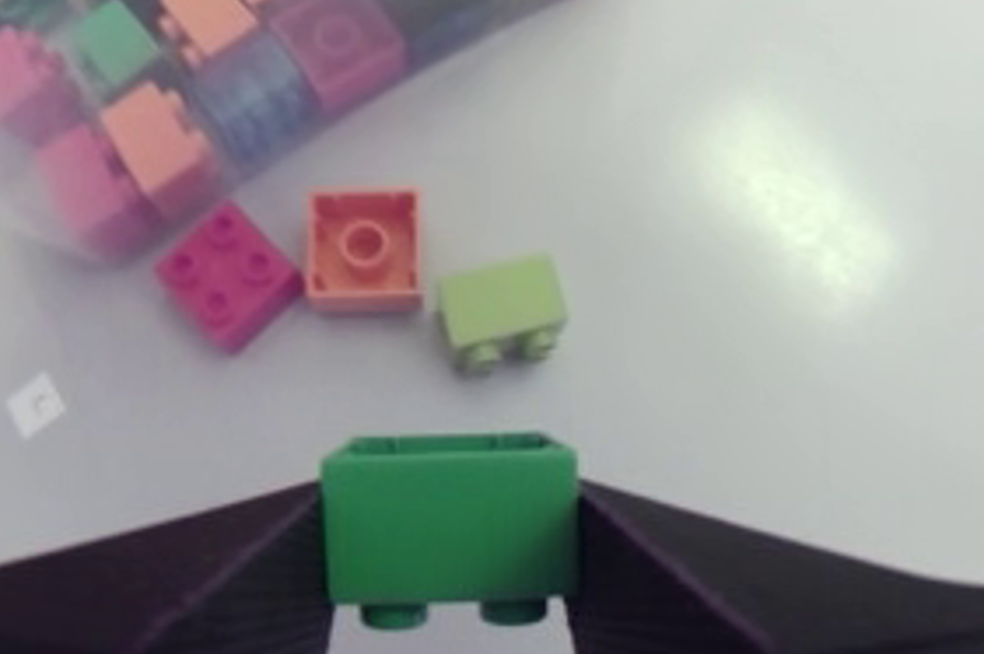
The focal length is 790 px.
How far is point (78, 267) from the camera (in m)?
0.24
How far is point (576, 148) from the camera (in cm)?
25.3
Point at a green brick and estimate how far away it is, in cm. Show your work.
Location: (502, 306)
Opposite edges: (447, 328), (563, 300)
Apparent size = √((563 − 447)² + (328 − 300)²) = 119 px
True size ≈ 3.1 cm
Depth = focal length × true size ÷ apparent size = 790 × 3.1 ÷ 119 = 20.6 cm
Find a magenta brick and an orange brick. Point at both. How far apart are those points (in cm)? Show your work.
Magenta brick: at (337, 33), depth ≈ 20.1 cm
Orange brick: at (362, 222), depth ≈ 22.2 cm
Difference across the image ≈ 4.9 cm
Depth difference = 22.2 − 20.1 = 2.1 cm
Straight-line distance = √(difference across the image² + depth difference²) = √(4.9² + 2.1²) = 5.3 cm
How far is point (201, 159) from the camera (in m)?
0.21
